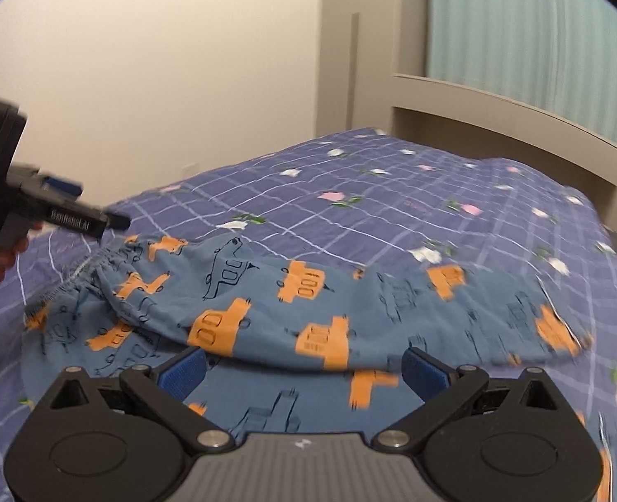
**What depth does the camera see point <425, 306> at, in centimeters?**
Maybe 31.1 centimeters.

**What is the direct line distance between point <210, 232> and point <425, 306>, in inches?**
My estimate is 12.5 inches.

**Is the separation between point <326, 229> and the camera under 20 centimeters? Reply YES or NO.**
NO

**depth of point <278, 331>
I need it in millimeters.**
About 251 millimeters.

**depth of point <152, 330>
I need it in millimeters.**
Roughly 249 millimeters from the viewpoint.

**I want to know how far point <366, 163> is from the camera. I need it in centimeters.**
Approximately 81.6 centimeters.

